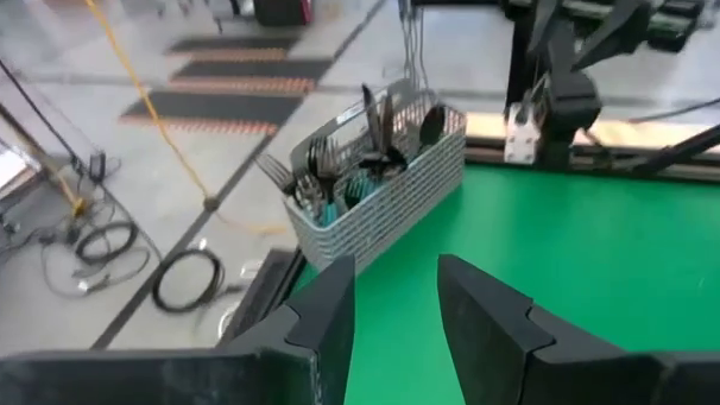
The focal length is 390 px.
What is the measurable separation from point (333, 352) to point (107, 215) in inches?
99.98

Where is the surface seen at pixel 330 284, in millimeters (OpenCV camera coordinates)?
(-6, 18, 86)

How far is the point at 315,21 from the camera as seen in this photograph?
12.252ft

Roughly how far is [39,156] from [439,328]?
115.24 inches

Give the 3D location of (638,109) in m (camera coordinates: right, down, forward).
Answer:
(1.564, -0.520, 2.126)

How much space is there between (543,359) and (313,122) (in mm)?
2503

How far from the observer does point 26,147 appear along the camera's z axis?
254.5 centimetres

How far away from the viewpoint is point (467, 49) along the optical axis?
2.892 metres

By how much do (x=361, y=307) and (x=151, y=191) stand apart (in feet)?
6.897

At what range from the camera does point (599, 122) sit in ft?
2.456

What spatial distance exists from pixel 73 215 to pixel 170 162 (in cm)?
60.9

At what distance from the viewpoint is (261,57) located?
334.4 centimetres

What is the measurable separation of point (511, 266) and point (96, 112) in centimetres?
355.0

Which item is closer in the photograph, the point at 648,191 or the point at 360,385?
the point at 360,385

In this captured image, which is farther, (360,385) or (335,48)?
(335,48)

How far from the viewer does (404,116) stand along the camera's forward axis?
63.7 centimetres

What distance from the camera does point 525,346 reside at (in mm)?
62

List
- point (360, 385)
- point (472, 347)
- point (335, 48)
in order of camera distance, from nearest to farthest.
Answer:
1. point (472, 347)
2. point (360, 385)
3. point (335, 48)

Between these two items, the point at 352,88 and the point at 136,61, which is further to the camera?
the point at 136,61

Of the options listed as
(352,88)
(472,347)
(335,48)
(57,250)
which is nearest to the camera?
(472,347)

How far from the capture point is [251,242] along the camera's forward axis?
6.029 feet

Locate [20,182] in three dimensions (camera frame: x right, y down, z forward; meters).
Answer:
(-2.053, -0.121, 2.338)

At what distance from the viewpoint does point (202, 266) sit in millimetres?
1782
